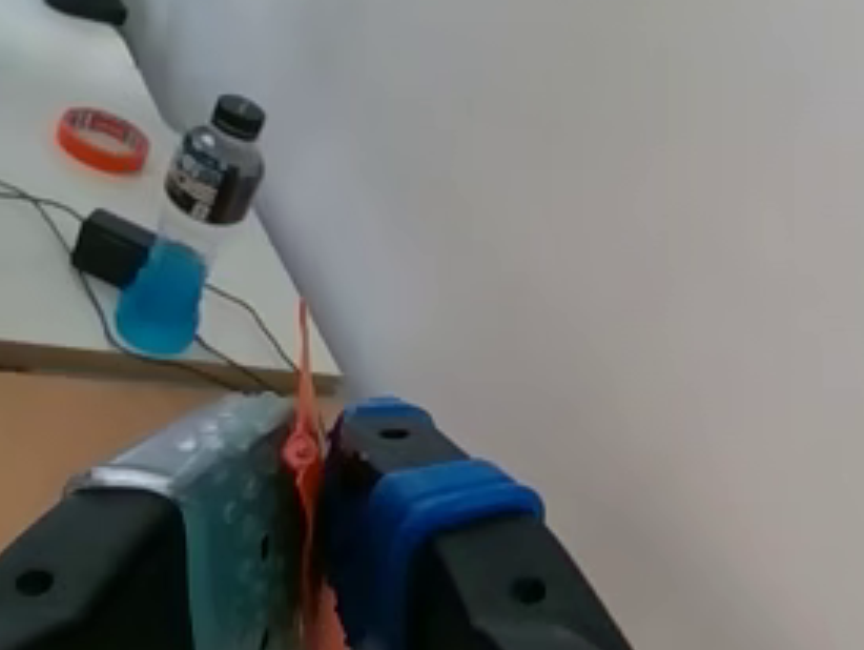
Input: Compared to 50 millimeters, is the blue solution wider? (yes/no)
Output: yes
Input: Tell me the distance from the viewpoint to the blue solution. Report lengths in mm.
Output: approximately 1004 millimeters
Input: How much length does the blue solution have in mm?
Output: approximately 96 millimeters
